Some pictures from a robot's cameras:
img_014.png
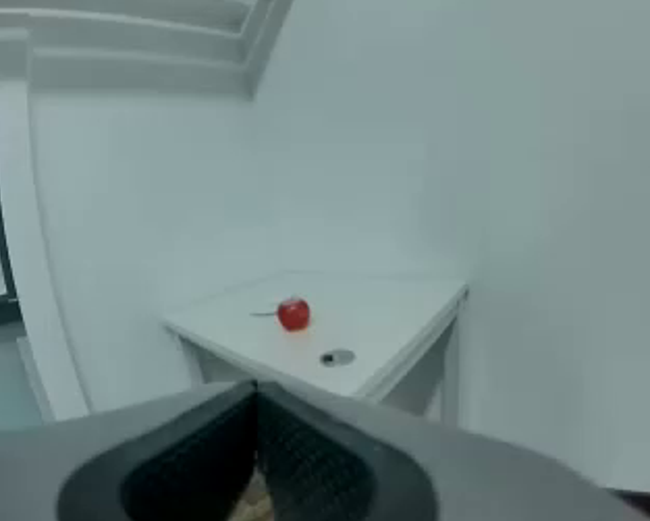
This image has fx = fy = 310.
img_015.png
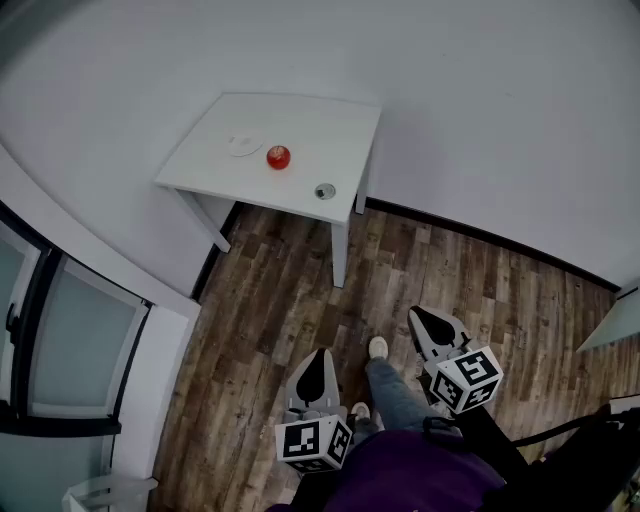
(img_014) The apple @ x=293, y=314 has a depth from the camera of 75 cm.
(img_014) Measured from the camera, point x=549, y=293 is 79 cm away.
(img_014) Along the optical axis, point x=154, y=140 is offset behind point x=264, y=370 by 35 cm.
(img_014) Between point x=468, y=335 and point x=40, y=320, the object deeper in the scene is point x=468, y=335.
